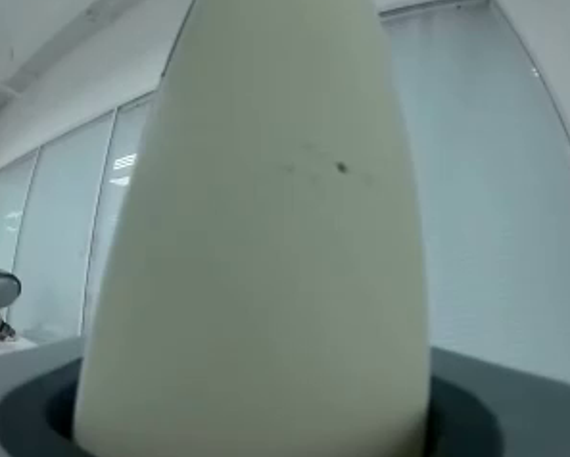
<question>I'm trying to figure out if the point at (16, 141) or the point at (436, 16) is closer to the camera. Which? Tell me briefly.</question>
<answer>The closer one is the point at (436, 16).</answer>
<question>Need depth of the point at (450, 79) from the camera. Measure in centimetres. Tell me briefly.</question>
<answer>The point at (450, 79) sits about 99.5 cm away.</answer>
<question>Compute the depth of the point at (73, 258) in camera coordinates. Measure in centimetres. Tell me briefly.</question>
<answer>The point at (73, 258) sits about 144.2 cm away.</answer>
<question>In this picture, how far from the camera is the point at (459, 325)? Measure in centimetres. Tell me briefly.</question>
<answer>About 84.1 cm from the camera.</answer>
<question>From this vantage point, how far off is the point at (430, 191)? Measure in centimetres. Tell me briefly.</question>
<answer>Close to 95.1 cm.</answer>
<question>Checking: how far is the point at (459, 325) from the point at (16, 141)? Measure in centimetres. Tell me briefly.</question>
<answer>About 374.8 cm, straight-line.</answer>
